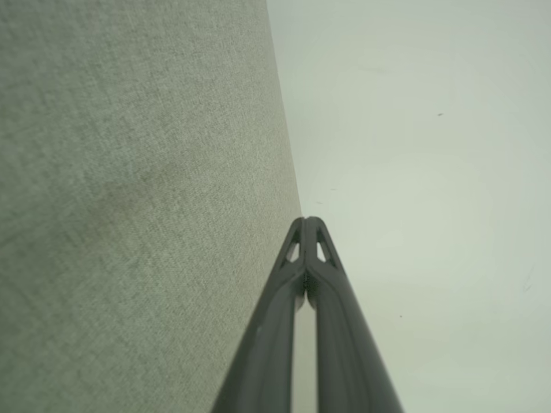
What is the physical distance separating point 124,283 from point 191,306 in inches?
1.77

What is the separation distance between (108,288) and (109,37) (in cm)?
8.7

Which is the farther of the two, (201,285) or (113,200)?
(201,285)

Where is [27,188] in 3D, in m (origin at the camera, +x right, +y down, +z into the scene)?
(-0.066, -0.005, 0.081)

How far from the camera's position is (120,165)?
0.344 ft

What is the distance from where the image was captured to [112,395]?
110 mm

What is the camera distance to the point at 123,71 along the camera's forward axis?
0.348 ft

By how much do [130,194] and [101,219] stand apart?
0.012 metres

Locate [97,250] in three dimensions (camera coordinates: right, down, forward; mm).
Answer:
(-60, 15, 103)

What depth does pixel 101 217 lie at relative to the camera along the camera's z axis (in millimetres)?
102

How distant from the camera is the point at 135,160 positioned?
0.111 metres

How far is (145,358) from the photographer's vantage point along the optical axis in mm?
122

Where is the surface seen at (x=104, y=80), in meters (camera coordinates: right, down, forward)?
(-0.057, -0.042, 0.100)

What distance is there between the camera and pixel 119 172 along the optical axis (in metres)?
0.105

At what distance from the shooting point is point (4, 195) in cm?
7.6

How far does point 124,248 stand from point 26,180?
37 millimetres

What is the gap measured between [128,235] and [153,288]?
0.088 ft

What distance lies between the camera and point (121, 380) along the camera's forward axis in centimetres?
11.3

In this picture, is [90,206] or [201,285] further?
[201,285]

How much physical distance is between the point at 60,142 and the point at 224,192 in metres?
0.096
